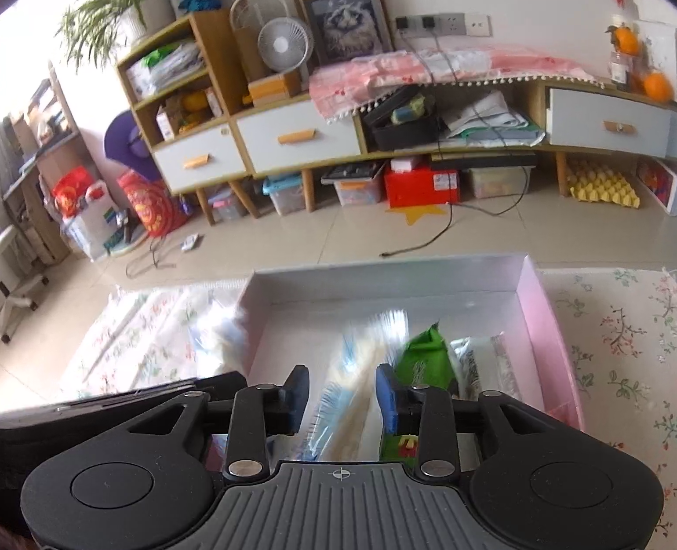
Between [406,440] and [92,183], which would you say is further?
[92,183]

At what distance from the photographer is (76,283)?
134.7 cm

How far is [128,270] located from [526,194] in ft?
5.071

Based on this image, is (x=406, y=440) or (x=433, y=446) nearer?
(x=433, y=446)

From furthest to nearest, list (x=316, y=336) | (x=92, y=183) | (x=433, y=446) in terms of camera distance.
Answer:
1. (x=92, y=183)
2. (x=316, y=336)
3. (x=433, y=446)

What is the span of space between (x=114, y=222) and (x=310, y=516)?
1810 mm

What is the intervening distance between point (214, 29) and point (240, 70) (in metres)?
0.178

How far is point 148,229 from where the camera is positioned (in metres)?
1.315

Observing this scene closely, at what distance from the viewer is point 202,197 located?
1.153 m

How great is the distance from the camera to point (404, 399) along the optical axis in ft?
0.295

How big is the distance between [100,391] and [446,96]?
1.054 meters

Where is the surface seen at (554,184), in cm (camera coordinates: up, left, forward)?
(31.6, -72.2, 90.2)

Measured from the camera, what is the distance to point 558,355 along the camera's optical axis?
0.172 metres

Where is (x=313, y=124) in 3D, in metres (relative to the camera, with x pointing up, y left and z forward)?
(0.429, 0.071, 0.862)

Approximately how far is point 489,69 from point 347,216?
0.623 meters

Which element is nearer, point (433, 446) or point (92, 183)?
point (433, 446)

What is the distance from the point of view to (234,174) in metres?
1.027

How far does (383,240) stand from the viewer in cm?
89.6

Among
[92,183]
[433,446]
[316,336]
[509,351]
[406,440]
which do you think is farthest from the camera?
[92,183]

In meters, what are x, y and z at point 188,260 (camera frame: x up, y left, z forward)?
(0.059, 0.539, 1.096)

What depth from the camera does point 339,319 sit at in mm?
288

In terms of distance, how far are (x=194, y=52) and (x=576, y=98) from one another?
3.511 ft

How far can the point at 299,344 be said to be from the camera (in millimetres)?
277
